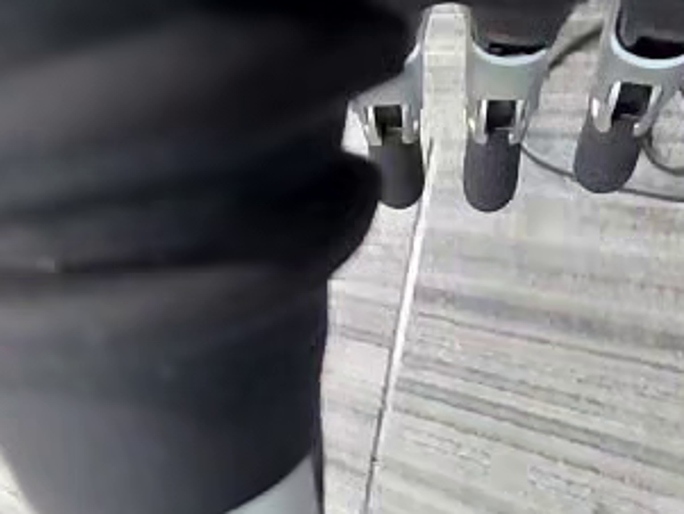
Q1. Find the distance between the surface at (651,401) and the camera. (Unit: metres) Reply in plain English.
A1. The distance from the camera to the surface at (651,401) is 0.383 metres.

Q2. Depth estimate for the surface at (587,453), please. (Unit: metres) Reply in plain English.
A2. Along the camera's viewing axis, the surface at (587,453) is 0.404 metres out.

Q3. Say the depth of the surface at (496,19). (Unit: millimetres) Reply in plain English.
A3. Looking through the camera, the surface at (496,19) is about 127 millimetres away.

